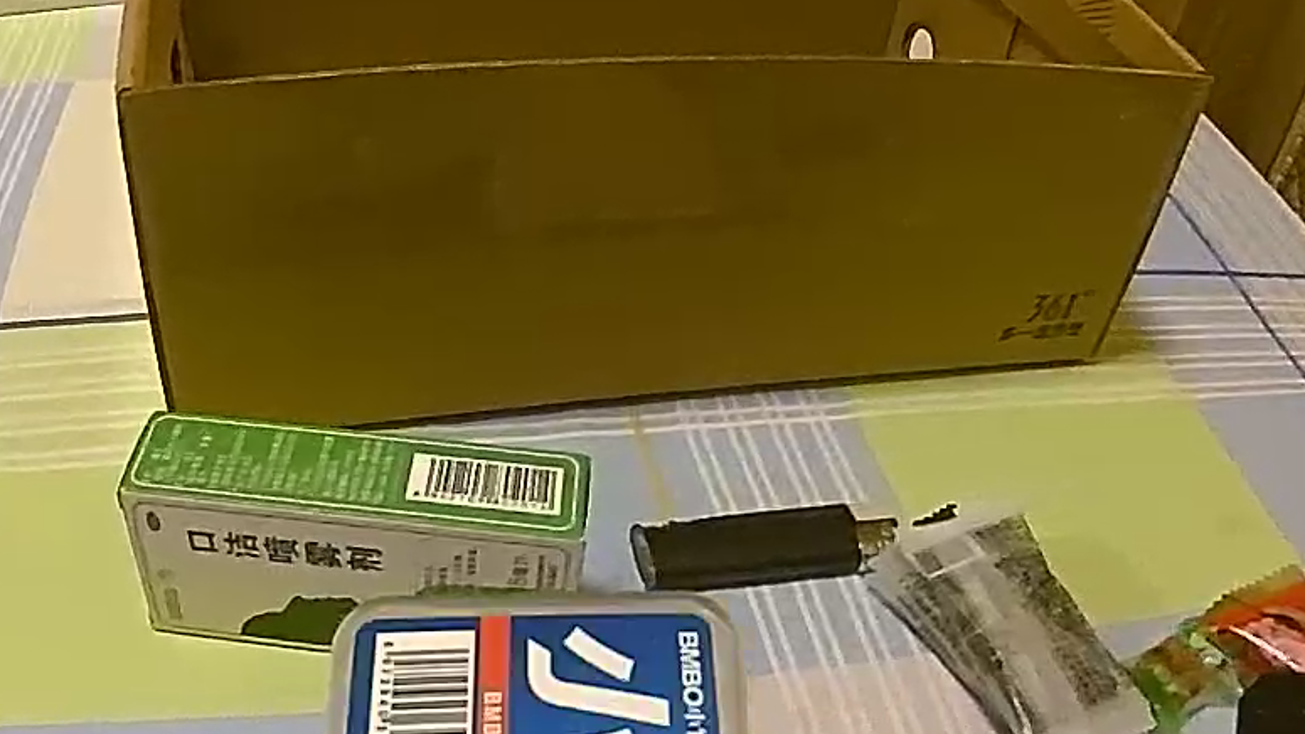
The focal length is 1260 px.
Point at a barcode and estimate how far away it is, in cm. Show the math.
Position in the image: (423, 675)
Endpoints: (368, 717), (472, 721)
Size in pixels = √((472 - 368)² + (721 - 717)²) = 104 px
Actual size ≈ 1.3 cm
Depth = focal length · actual size / size in pixels = 1260 · 1.3 / 104 = 15.8 cm
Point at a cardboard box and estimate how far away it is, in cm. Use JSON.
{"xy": [591, 122], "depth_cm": 32.0}
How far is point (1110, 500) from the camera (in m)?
0.40
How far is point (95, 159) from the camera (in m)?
0.48
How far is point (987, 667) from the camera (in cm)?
32.7
